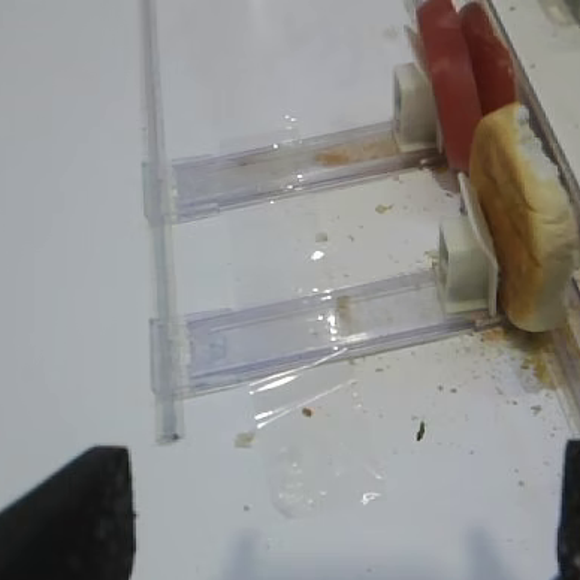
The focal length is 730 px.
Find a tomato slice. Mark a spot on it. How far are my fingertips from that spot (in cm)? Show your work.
Where the fingertips would meet: at (347, 492), depth ≈ 12.1 cm
Tomato slice: at (440, 29), depth ≈ 32.2 cm
Forward = object depth - fingertip depth = 32.2 - 12.1 = 20.1 cm
Right of the fingertips ≈ 4.2 cm
Down from the fingertips ≈ -15.7 cm
Total distance = sqrt(forward^2 + right^2 + down^2) = sqrt(20.1^2 + 4.2^2 + (-15.7)^2) = 25.8 cm
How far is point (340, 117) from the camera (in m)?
0.402
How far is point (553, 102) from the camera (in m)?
0.387
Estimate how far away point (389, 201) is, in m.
0.366
